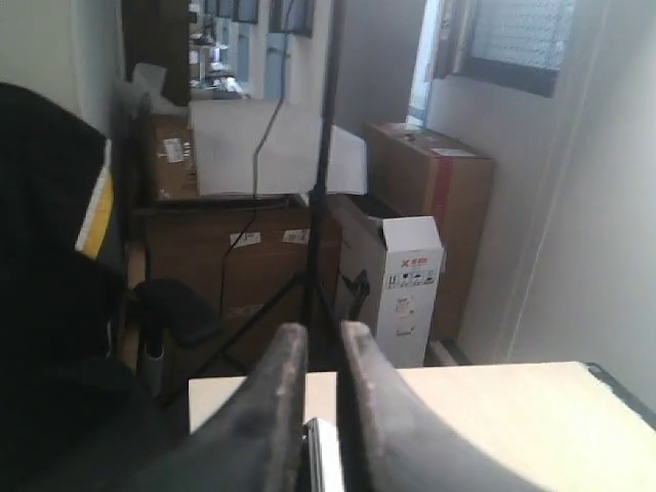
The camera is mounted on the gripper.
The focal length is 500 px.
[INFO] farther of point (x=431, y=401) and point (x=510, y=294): Point (x=510, y=294).
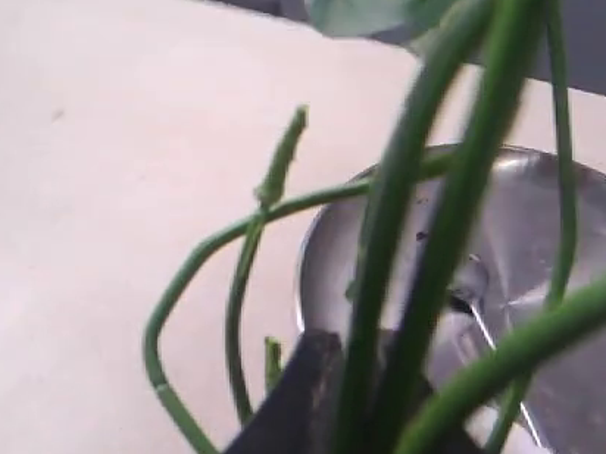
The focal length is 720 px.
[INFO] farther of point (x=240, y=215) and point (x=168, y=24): Point (x=168, y=24).
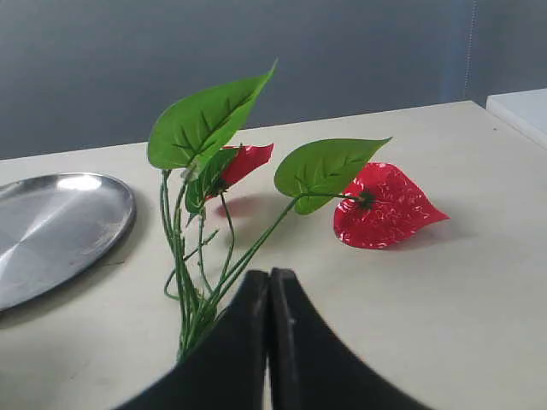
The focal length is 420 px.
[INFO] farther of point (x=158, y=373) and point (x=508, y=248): Point (x=508, y=248).
